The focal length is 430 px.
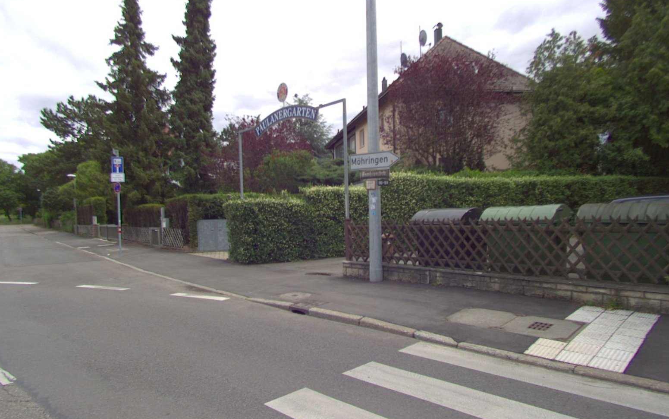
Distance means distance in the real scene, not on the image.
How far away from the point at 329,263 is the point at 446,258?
194 inches

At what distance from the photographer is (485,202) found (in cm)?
1518

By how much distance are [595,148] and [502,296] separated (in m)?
13.7

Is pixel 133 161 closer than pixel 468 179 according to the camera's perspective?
No

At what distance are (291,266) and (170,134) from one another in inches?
597

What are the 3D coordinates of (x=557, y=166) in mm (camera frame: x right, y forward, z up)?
(8746, 17387, 1623)

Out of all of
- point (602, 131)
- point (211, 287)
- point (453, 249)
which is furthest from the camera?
point (602, 131)

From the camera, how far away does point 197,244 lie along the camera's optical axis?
17.1 meters

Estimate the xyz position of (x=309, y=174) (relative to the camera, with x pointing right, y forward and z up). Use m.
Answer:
(-1.09, 18.23, 1.42)

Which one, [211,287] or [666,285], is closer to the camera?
[666,285]

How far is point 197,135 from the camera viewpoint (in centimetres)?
2381

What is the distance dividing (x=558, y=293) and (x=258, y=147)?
54.5 ft

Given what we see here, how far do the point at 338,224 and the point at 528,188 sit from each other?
7024mm

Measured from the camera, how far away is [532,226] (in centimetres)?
699

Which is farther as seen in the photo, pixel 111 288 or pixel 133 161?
pixel 133 161

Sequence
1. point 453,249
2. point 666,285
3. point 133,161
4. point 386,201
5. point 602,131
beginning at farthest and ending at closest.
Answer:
point 133,161
point 602,131
point 386,201
point 453,249
point 666,285

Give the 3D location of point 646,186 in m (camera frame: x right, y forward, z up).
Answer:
(12.05, 17.30, 0.84)

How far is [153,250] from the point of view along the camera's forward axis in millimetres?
18940

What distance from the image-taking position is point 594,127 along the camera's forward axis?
672 inches

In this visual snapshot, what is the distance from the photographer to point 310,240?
44.2 feet

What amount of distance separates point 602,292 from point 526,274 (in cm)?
108

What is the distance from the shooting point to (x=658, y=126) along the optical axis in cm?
1744

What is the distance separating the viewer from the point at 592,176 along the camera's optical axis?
53.2ft
